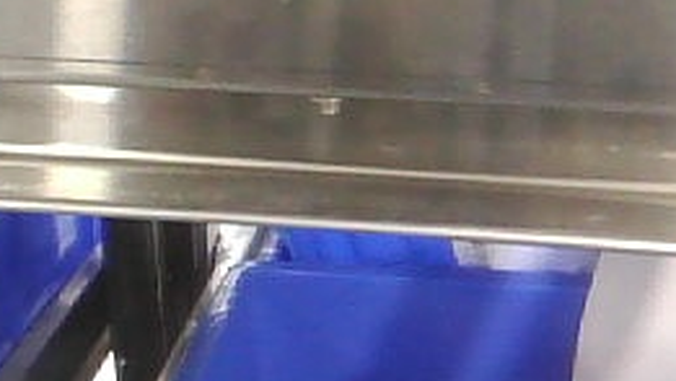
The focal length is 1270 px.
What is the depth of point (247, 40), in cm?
26.7
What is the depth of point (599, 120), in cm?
29.1
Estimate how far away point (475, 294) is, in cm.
87.3
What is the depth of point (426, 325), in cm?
87.5
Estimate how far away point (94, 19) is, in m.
0.270
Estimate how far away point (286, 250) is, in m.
0.937
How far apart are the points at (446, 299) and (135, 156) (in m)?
0.595
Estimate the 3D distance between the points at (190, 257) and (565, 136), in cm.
103.3
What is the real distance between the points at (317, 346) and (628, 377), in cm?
21.3
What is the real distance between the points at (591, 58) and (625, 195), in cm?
5.2
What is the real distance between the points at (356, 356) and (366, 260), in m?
0.069
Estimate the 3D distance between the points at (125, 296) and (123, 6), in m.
1.064
